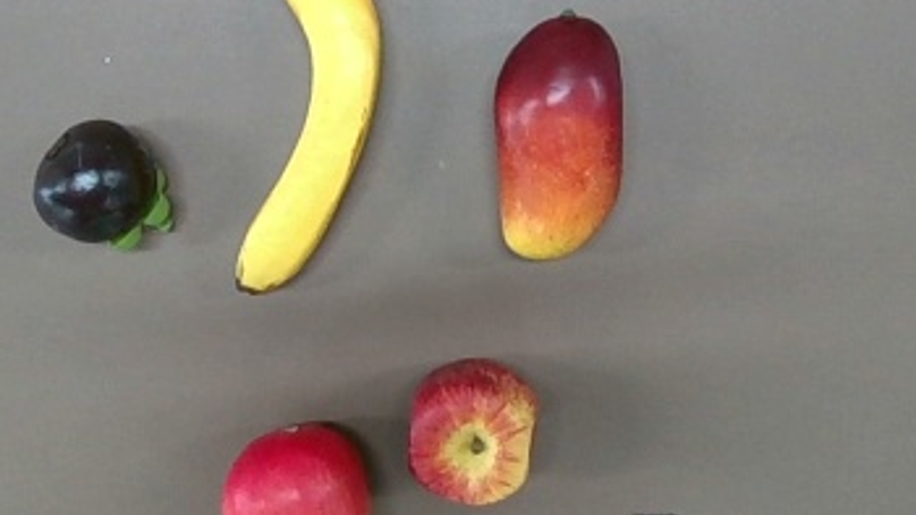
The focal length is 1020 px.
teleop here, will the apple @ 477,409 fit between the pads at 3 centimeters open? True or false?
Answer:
False
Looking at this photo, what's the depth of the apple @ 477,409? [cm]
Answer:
I'd say 49.3 centimeters.
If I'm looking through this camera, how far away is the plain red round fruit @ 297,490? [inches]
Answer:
19.8 inches or so.
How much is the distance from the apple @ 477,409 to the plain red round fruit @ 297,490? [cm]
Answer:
My estimate is 9.9 centimeters.
